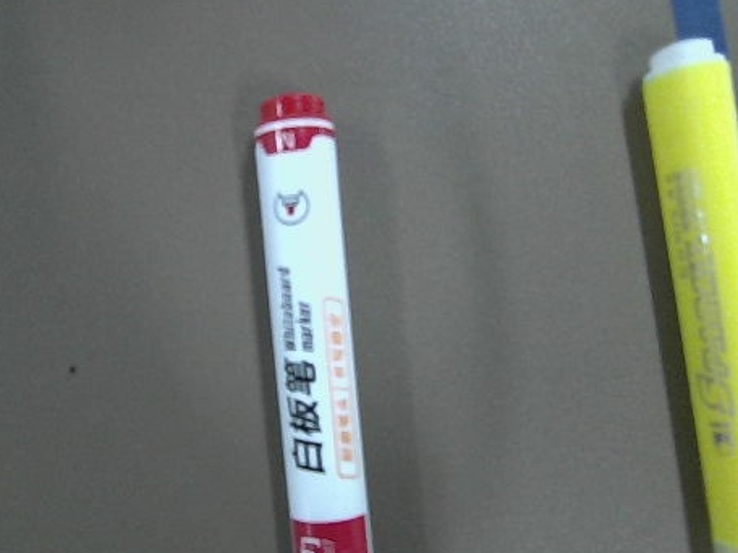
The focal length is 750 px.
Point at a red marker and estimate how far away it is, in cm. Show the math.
Position in the image: (316, 430)
Endpoints: (278, 396), (356, 389)
Span in the image = sqrt((356 - 278)**2 + (396 - 389)**2) = 78 px
Actual span ~ 1.4 cm
Distance = focal length * actual span / span in the image = 750 * 1.4 / 78 = 13.5 cm
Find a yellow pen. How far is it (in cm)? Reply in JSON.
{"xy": [727, 401], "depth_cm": 14.1}
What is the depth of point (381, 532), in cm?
15.1
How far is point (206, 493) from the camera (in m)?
0.151
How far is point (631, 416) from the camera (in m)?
0.152
